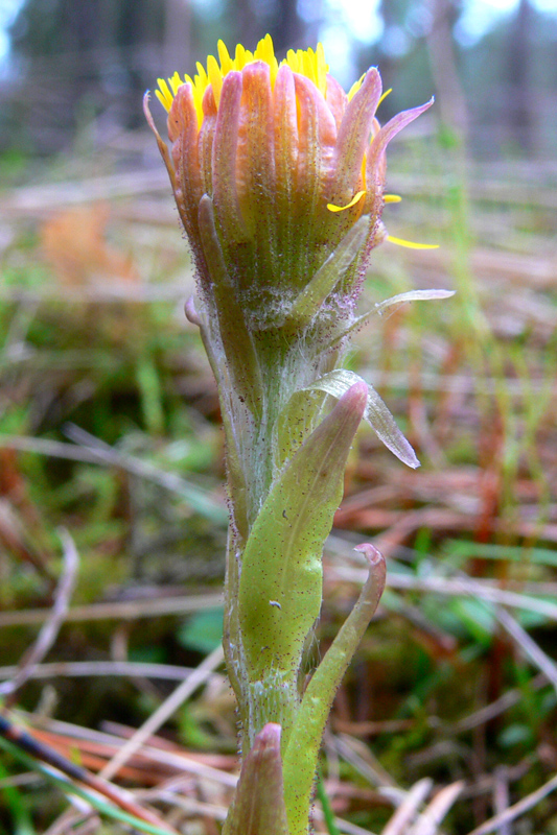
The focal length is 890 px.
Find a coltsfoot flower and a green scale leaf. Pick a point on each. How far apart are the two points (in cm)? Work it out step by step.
Coltsfoot flower: at (277, 173), depth: about 4.9 cm
Green scale leaf: at (295, 545), depth: about 5.1 cm
Offset in the image plane: about 2.1 cm
Depth offset = 5.1 - 4.9 = 0.2 cm
Straight-line distance = sqrt(offset in the image plane^2 + depth offset^2) = sqrt(2.1^2 + 0.2^2) = 2.1 cm
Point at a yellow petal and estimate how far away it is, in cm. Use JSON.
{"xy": [412, 243], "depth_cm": 5.4}
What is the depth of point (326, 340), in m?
0.055
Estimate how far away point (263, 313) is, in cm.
5.3
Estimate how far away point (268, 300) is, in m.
0.052
